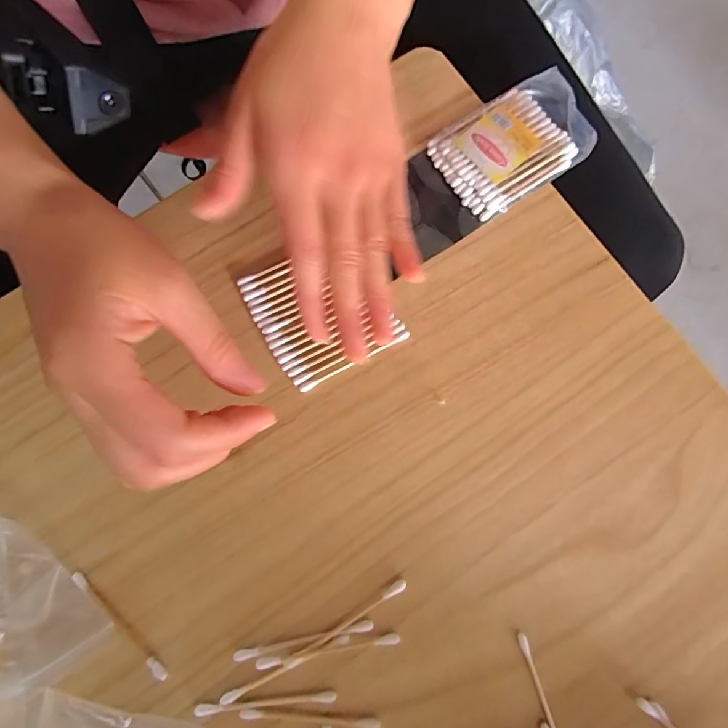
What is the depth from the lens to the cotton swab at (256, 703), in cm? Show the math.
Edge pixels: (193, 711), (336, 695)
Real size across the line of sight ≈ 7.2 cm
Size in the image = √((336 − 193)² + (711 − 695)²) = 144 px
Focal length ≈ 420 px
Depth = focal length × real size / size in the image = 420 × 7.2 / 144 = 21.0 cm
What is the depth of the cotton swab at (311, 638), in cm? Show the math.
Edge pixels: (232, 658), (373, 624)
Real size across the line of sight ≈ 7.4 cm
Size in the image = √((373 − 232)² + (658 − 624)²) = 145 px
Depth = focal length × real size / size in the image = 420 × 7.4 / 145 = 21.4 cm
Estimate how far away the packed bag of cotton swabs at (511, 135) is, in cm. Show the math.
Edge pixels: (446, 182), (576, 102)
Real size across the line of sight ≈ 9.7 cm
Size in the image = √((576 − 446)² + (182 − 102)²) = 153 px
Depth = focal length × real size / size in the image = 420 × 9.7 / 153 = 26.6 cm
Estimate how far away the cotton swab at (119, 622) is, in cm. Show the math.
Edge pixels: (76, 571), (166, 679)
Real size across the line of sight ≈ 7.2 cm
Size in the image = √((166 − 76)² + (679 − 571)²) = 141 px
Depth = focal length × real size / size in the image = 420 × 7.2 / 141 = 21.4 cm
